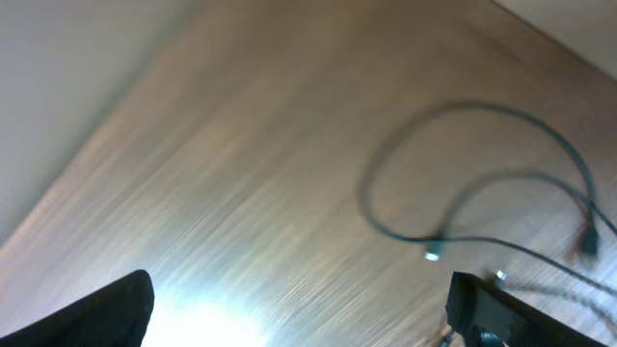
(1) Pick the nearer of pixel <419, 230> and pixel <156, 202>. Reply in plain English.
Solution: Pixel <419, 230> sits closer.
(2) Camera-to-pixel <555, 249> range? Reply in plain English.
Solution: I'd say 31.8cm.
(3) If I'm looking through this camera, how far away is pixel <541, 236>? Reply in plain English.
Solution: Looks like 32.2cm.
(4) Could you tell me how far apart pixel <555, 249> and pixel <267, 147> really are? Reply in plain English.
Solution: Estimated: 33.6cm.
(5) the depth at pixel <275, 27>? Reply in plain English.
Solution: Around 41.8cm.
(6) Compute the norm of the vector from pixel <275, 27> to pixel <541, 236>. Reply in plain English.
Solution: ~39.9cm
